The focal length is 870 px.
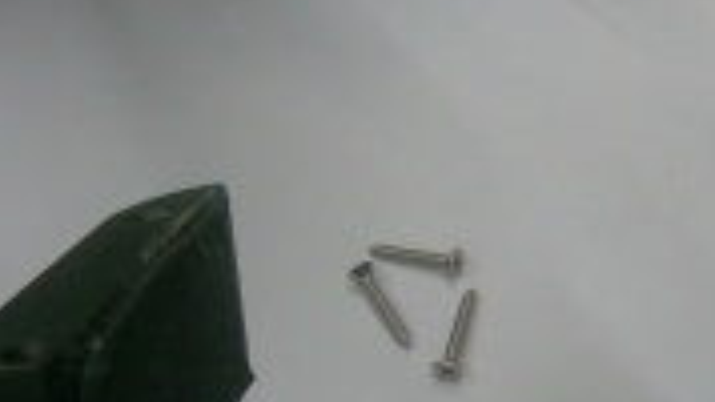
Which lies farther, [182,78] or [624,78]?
[182,78]

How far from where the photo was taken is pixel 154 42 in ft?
1.01

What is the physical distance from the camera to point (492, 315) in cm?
19.3

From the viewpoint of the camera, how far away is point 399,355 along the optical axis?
0.631ft

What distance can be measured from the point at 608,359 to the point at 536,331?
0.058 ft

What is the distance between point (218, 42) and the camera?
0.30m

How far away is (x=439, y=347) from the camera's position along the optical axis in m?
0.19

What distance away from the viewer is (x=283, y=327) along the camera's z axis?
0.21 metres

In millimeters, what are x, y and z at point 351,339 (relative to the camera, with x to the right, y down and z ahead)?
(-1, 31, 199)

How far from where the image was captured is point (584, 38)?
9.94 inches

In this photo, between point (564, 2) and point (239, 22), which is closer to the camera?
point (564, 2)

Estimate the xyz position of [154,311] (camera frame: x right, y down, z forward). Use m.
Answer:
(-0.018, 0.010, 0.085)

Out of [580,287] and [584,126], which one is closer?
[580,287]

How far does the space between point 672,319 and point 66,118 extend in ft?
0.65

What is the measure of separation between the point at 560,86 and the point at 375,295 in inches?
3.28

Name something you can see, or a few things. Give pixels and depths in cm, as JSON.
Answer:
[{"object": "screws", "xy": [387, 307], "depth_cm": 20.1}]

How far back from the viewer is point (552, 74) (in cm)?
24.5

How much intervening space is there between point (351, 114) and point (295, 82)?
0.085 ft
